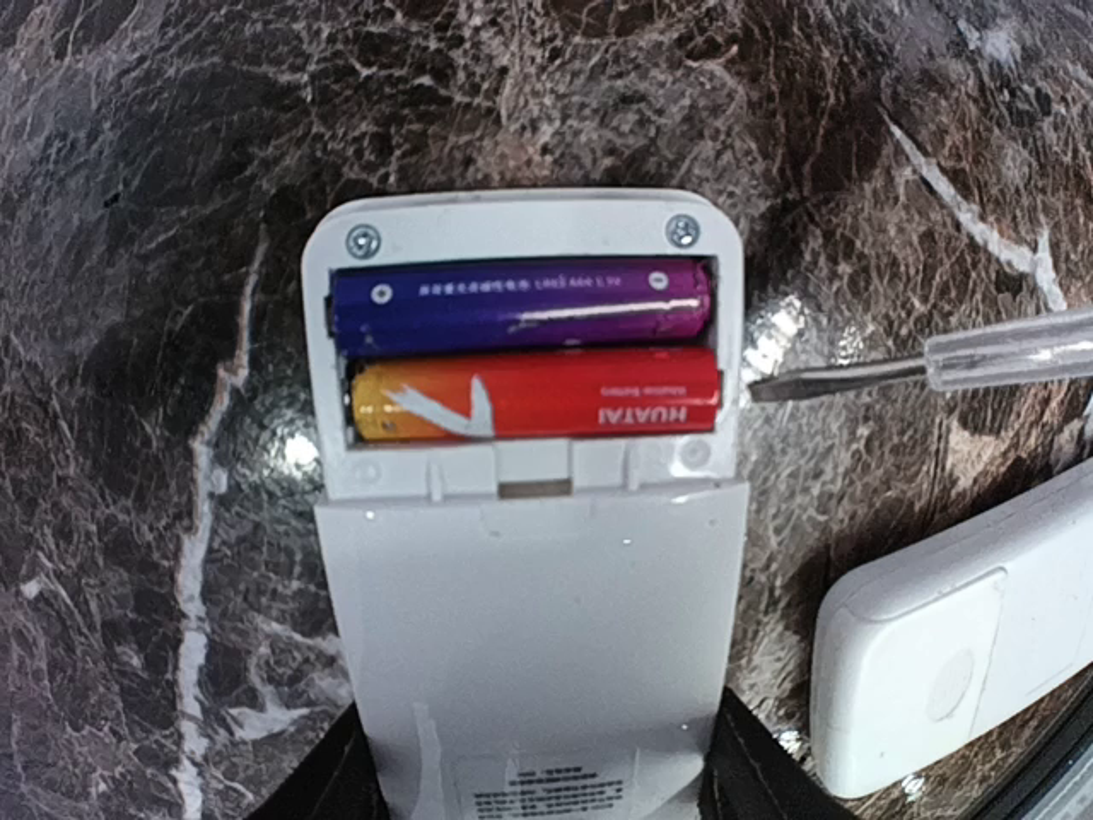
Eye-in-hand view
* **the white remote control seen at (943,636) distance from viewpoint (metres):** 0.078
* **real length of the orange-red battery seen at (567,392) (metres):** 0.042
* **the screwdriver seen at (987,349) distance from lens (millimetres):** 49
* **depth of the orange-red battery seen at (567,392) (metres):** 0.066
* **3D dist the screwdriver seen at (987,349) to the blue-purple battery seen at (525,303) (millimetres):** 51
